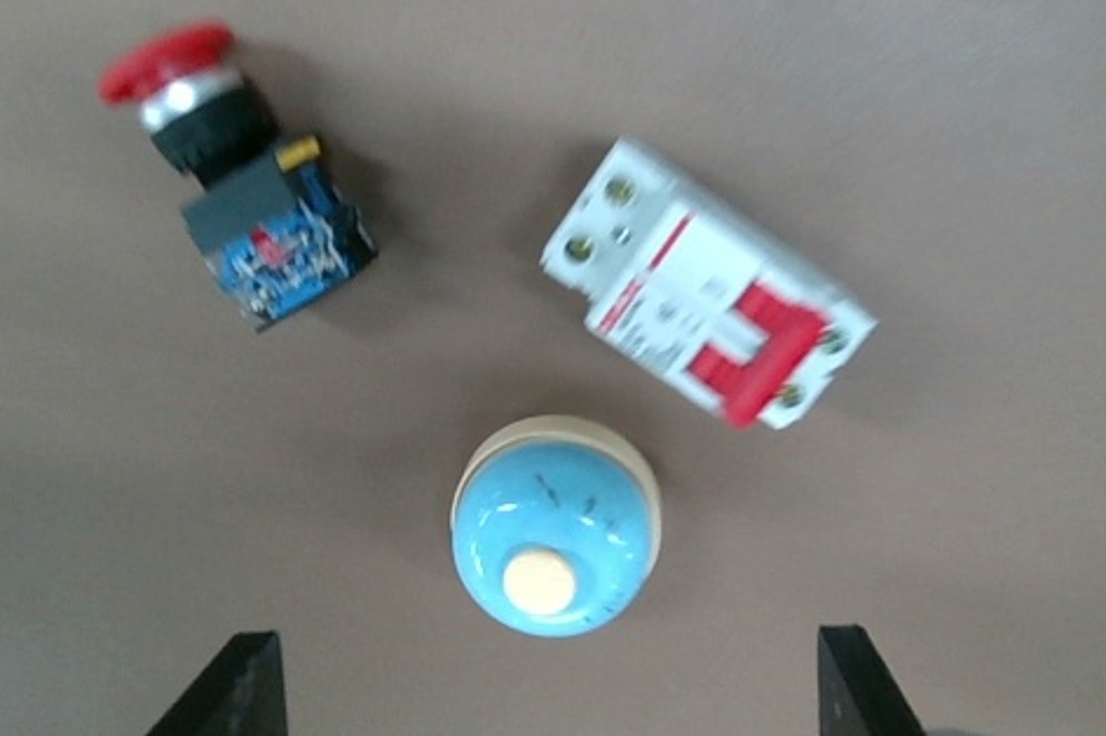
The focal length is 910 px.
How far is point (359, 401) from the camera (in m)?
0.283
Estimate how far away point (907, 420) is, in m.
0.272
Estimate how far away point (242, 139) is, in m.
0.241
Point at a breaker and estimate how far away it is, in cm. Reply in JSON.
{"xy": [715, 308], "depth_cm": 20.0}
